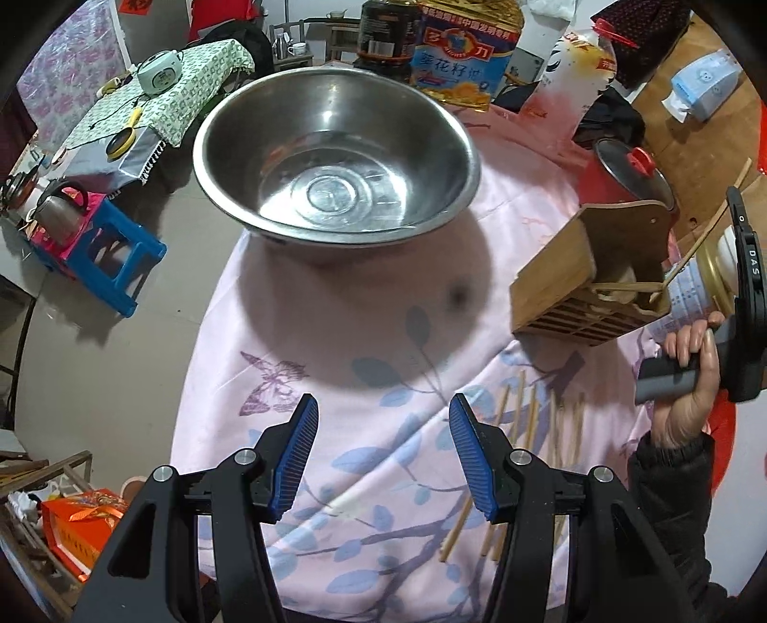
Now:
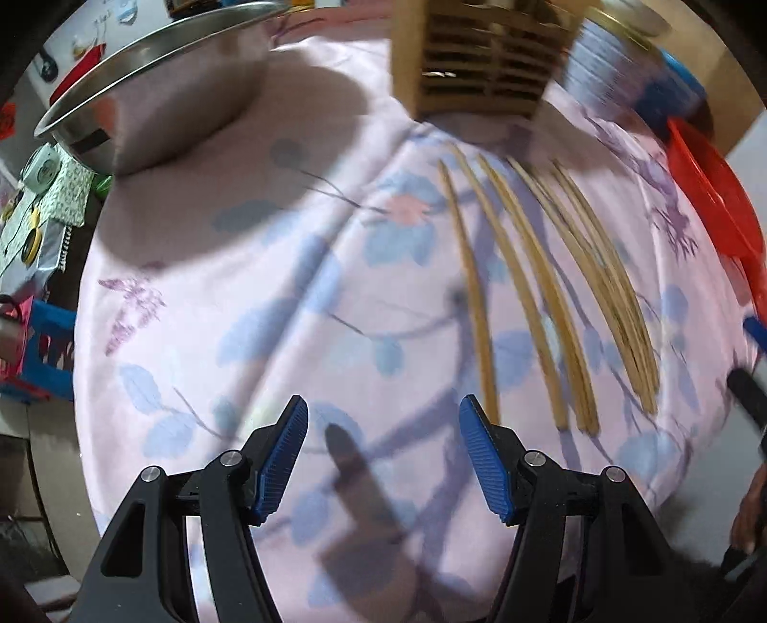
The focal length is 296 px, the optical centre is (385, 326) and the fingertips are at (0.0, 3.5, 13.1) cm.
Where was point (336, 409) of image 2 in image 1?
[386, 510]
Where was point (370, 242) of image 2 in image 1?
[442, 433]
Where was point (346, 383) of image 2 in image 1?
[396, 500]
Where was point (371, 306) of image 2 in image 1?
[426, 469]
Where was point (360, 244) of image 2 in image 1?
[436, 431]
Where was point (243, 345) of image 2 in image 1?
[351, 464]
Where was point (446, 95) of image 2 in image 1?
[541, 328]
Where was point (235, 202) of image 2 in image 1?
[370, 355]
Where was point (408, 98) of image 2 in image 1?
[516, 318]
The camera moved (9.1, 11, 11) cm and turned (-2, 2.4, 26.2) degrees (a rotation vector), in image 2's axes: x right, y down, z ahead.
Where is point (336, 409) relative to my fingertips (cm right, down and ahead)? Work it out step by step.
Match in image 1: (386, 510)
Lens distortion: too large to triangulate
Estimated depth ≈ 13.8 cm
Right of the camera ≈ -2.4 cm
Down from the camera ≈ 4.0 cm
Offset = (right, down, depth) - fingertips = (-2.4, 4.0, 13.8) - (0.0, 3.5, 13.1) = (-2.4, 0.5, 0.7) cm
Between the fingers? maybe
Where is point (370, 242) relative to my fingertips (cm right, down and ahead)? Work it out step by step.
Match in image 1: (442, 433)
Lens distortion: too large to triangulate
Estimated depth ≈ 16.6 cm
Right of the camera ≈ -0.9 cm
Down from the camera ≈ -4.9 cm
Offset = (right, down, depth) - fingertips = (-0.9, -4.9, 16.6) - (0.0, 3.5, 13.1) = (-0.9, -8.4, 3.5) cm
Between the fingers? no
